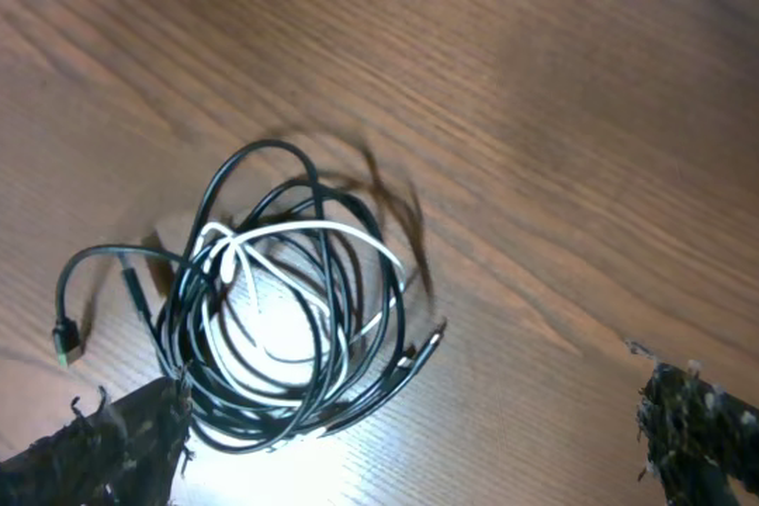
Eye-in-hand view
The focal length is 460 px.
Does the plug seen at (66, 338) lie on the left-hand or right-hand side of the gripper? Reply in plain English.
For alignment with the plug seen at (66, 338), the direction of travel is left.
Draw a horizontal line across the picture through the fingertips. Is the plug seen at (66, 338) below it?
No.
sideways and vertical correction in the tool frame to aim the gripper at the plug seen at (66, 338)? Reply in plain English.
Aligning the claw with the plug seen at (66, 338) in the tool frame takes 21.9 cm left and 10.3 cm down.
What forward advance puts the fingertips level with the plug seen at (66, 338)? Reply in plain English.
For the fingertips to be even with the plug seen at (66, 338), the arm must advance 17.1 cm.
